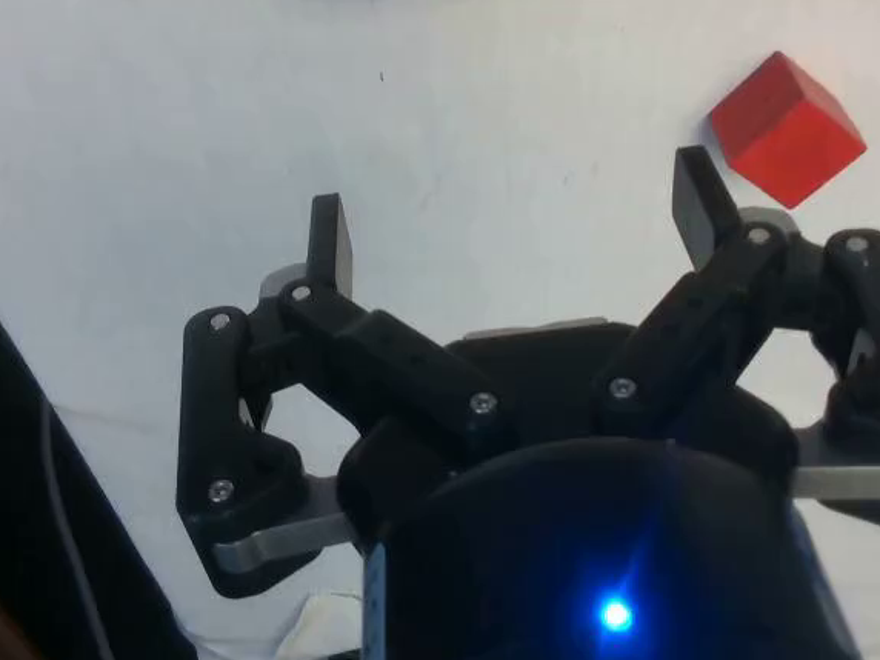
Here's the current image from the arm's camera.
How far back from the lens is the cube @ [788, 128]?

The depth is 0.459 meters.

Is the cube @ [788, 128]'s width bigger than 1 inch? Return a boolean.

True

